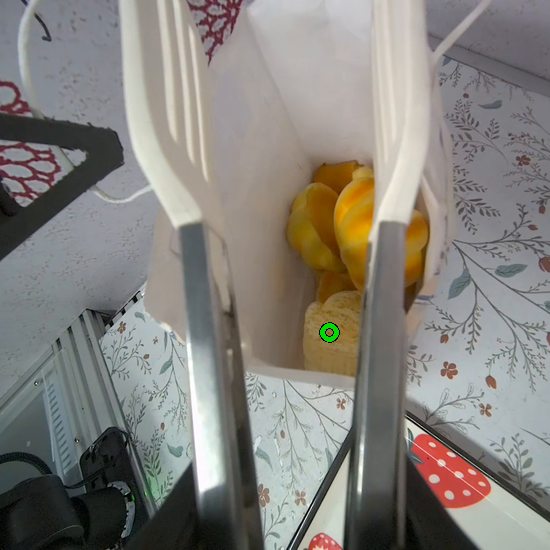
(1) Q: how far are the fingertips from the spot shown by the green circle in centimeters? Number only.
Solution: 13.5
